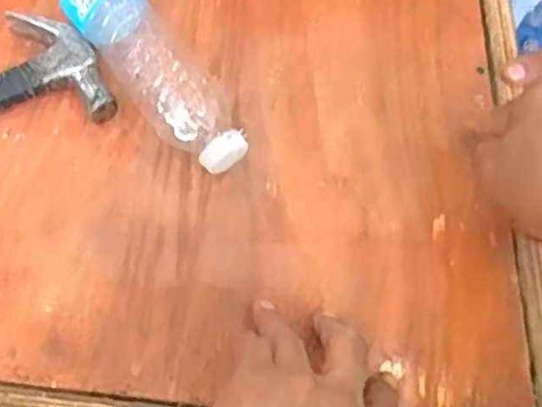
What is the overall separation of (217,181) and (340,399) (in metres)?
0.184

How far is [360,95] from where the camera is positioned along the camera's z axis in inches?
20.09

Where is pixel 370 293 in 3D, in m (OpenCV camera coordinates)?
(0.062, 0.056, 0.452)

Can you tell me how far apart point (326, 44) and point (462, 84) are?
0.344 feet

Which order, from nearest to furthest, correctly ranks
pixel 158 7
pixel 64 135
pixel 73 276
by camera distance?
pixel 73 276 → pixel 64 135 → pixel 158 7

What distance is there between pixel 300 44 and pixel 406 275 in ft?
0.626

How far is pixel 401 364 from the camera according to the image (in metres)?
0.437

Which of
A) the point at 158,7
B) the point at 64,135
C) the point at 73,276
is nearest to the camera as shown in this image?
the point at 73,276

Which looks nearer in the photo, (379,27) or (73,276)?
(73,276)

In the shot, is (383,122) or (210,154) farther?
(383,122)

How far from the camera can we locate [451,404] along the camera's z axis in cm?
43.0

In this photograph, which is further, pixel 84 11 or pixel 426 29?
pixel 426 29

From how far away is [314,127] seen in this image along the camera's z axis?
49.5 centimetres

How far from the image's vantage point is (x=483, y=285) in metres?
0.464

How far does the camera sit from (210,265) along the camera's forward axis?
0.442 m

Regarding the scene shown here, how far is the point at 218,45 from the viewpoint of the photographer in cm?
51.5

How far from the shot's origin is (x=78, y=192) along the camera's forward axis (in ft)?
1.478

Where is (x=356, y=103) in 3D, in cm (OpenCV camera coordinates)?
(6.2, -7.4, 50.7)

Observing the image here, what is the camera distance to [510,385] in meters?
0.440

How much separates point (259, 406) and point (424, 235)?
0.212 metres

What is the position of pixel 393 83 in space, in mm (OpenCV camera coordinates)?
(91, -91, 520)

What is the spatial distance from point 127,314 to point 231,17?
0.809 feet

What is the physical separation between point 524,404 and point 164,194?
0.253 m
